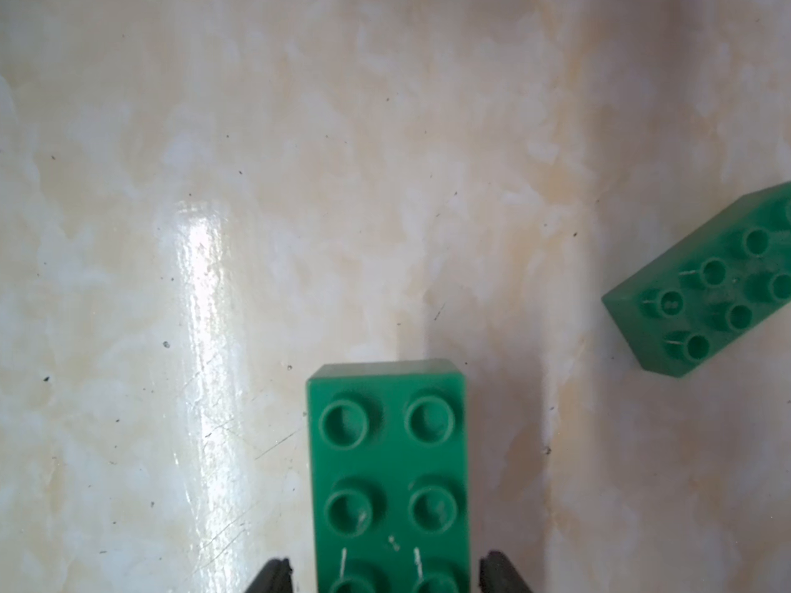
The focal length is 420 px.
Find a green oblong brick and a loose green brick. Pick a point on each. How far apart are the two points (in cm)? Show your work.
Green oblong brick: pixel (392, 494), depth ≈ 8.6 cm
Loose green brick: pixel (723, 280), depth ≈ 13.5 cm
Gap in the image plane ≈ 11.7 cm
Depth gap = 13.5 − 8.6 = 4.9 cm
Straight-line distance = √(gap in the image plane² + depth gap²) = √(11.7² + 4.9²) = 12.7 cm
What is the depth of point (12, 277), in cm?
15.8
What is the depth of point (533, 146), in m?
0.154
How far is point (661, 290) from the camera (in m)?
0.135
